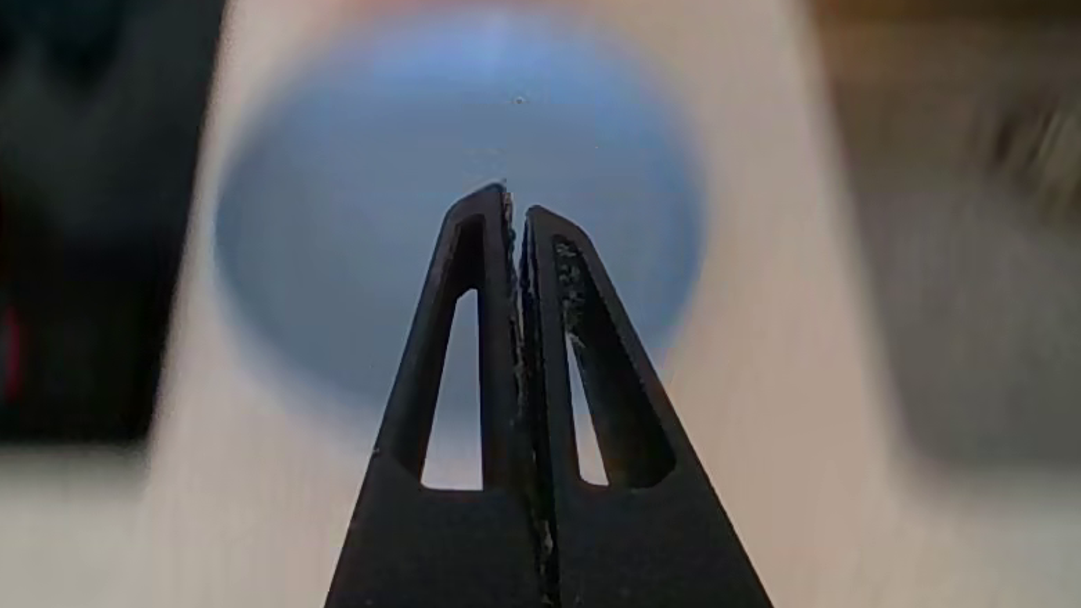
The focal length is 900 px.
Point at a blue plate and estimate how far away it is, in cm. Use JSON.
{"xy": [469, 97], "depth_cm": 44.3}
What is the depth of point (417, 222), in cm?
41.3
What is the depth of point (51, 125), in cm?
45.3
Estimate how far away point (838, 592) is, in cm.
32.6
